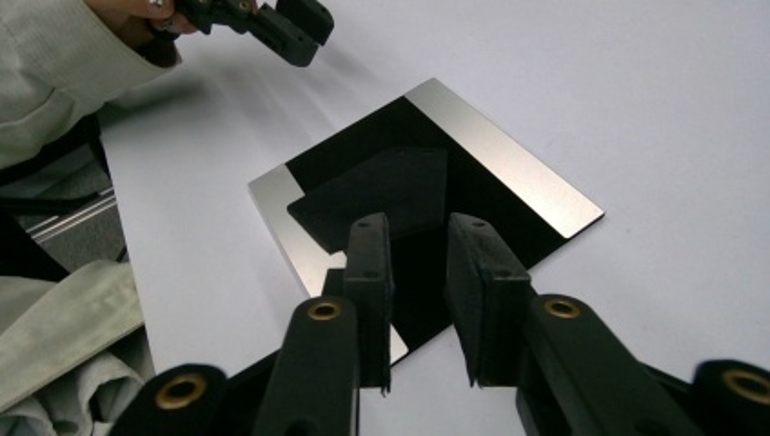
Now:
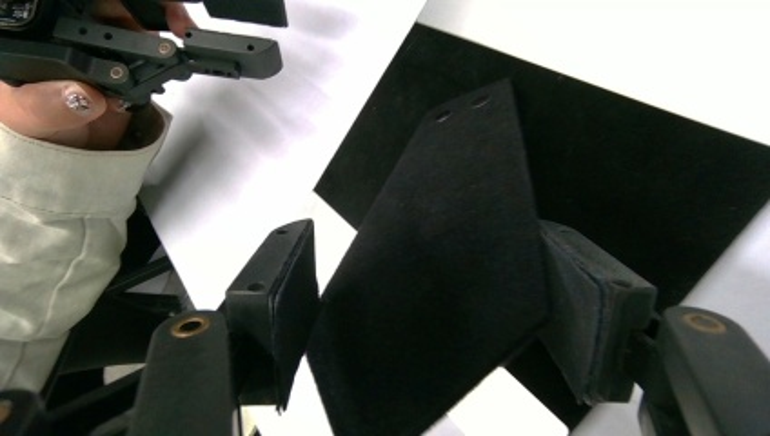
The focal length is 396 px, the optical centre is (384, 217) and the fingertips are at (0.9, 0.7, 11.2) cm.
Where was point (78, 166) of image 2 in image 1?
[101, 45]
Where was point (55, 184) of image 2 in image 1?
[66, 46]
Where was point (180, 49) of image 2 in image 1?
[252, 13]
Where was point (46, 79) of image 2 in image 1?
out of view
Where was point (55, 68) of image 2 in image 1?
out of view
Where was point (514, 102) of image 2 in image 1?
[446, 162]
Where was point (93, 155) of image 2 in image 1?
[119, 44]
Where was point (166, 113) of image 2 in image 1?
[179, 57]
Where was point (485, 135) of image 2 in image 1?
[424, 172]
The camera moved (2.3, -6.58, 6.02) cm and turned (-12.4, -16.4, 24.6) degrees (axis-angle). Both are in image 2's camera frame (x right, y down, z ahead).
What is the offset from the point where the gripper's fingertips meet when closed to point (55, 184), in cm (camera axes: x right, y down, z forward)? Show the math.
Same point in image 1: (66, 46)
Lens distortion: small
Corrected for the turn = (66, 46) rotated by (12.4, 16.4, -24.6) degrees = (152, 96)
Parallax in x = 152 − 55 = 97 px
Pixels from centre = 152 − 384 = -232 px
Depth = (focal length × move right − pixels from centre × move ahead) ÷ parallax = (396 × 2.3 − (-232) × 6.02) ÷ 97 = (910.8 − (-1396.64)) ÷ 97 = 2307.44 ÷ 97 = 23.8 cm
Right of the camera ≈ -20.0 cm
Down from the camera ≈ -2.0 cm
Offset = (right, down, depth) − fingertips = (-20.0, -2.0, 23.8) − (0.9, 0.7, 11.2) = (-20.9, -2.7, 12.6) cm
Between the fingers? no
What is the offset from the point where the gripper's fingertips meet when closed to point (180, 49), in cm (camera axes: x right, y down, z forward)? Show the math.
Same point in image 1: (252, 13)
Lens distortion: small
Corrected for the turn = (252, 13) rotated by (12.4, 16.4, -24.6) degrees = (266, -27)
Parallax in x = 266 − 180 = 86 px
Pixels from centre = 266 − 384 = -118 px
Depth = (focal length × move right − pixels from centre × move ahead) ÷ parallax = (396 × 2.3 − (-118) × 6.02) ÷ 86 = (910.8 − (-710.36)) ÷ 86 = 1621.16 ÷ 86 = 18.9 cm
Right of the camera = (x − centre x) × depth ÷ focal length = (180 − 384) × 18.9 ÷ 396 = -9.7 cm
Down from the camera = (y − centre y) × depth ÷ focal length = (49 − 217) × 18.9 ÷ 396 = -8.0 cm
Offset = (right, down, depth) − fingertips = (-9.7, -8.0, 18.9) − (0.9, 0.7, 11.2) = (-10.6, -8.7, 7.7) cm
Between the fingers? no
